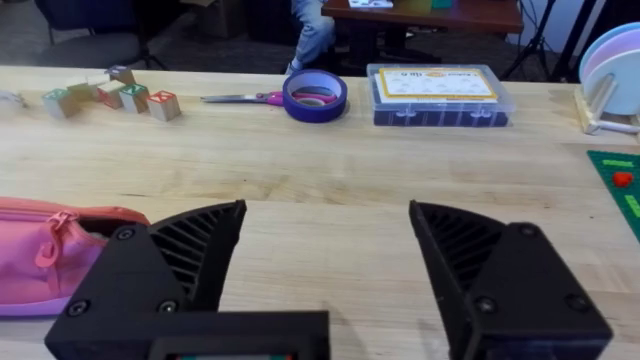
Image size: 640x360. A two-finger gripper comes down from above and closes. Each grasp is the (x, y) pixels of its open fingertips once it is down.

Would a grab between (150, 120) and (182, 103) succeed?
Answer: Yes

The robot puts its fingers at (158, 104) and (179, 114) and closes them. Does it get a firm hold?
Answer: Yes

